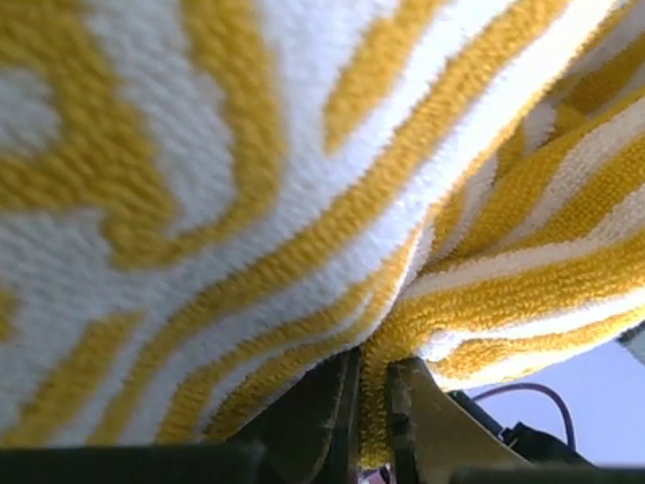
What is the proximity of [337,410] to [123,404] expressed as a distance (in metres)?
0.032

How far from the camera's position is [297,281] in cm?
9.6

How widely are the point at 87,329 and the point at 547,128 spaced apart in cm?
10.9

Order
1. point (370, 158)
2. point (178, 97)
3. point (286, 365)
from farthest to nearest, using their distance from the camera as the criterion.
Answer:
point (286, 365) > point (370, 158) > point (178, 97)

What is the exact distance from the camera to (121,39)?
65 mm

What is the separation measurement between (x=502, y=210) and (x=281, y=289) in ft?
0.194

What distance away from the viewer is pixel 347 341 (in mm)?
113

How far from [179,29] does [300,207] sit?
0.096ft

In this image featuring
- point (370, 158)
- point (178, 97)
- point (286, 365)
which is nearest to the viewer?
point (178, 97)

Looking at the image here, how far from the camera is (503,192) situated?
133 millimetres

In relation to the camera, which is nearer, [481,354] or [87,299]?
[87,299]

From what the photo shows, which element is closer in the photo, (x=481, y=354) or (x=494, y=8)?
(x=494, y=8)

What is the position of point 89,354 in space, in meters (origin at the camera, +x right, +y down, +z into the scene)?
(-0.031, 0.015, 0.085)

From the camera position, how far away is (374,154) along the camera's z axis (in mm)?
91

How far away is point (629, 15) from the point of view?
0.146 meters

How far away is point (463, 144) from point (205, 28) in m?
0.051

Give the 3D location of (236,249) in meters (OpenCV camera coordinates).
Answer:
(-0.012, 0.001, 0.087)

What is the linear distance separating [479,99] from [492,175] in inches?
1.56

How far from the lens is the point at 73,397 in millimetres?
88

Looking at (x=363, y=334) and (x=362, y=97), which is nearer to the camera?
(x=362, y=97)

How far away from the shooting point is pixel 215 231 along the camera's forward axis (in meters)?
0.083

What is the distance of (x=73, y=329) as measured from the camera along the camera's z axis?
82 millimetres

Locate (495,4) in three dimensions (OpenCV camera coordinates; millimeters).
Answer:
(25, -34, 90)
